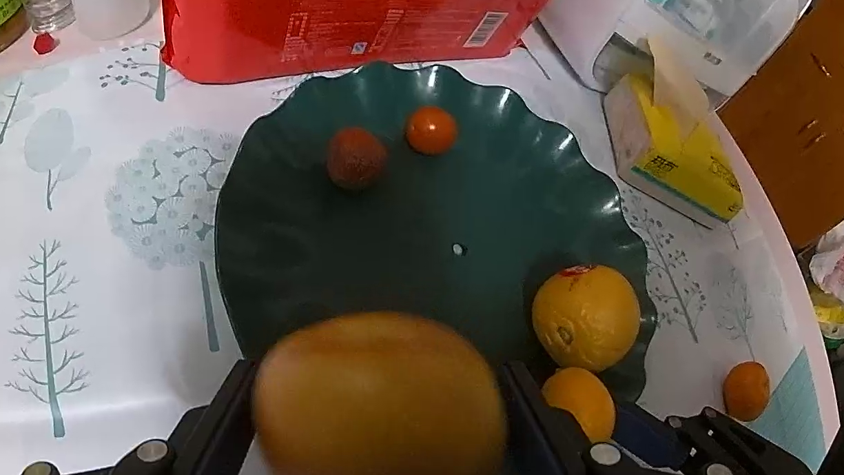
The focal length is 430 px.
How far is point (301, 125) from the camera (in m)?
0.212
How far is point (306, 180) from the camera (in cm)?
20.8
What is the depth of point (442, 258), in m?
0.212
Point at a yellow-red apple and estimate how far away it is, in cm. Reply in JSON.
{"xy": [380, 425], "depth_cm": 6.9}
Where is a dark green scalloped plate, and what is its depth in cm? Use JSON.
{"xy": [446, 207], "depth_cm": 22.6}
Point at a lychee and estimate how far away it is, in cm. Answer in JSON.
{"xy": [356, 159], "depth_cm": 20.0}
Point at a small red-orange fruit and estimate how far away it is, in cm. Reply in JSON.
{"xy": [432, 129], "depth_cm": 22.5}
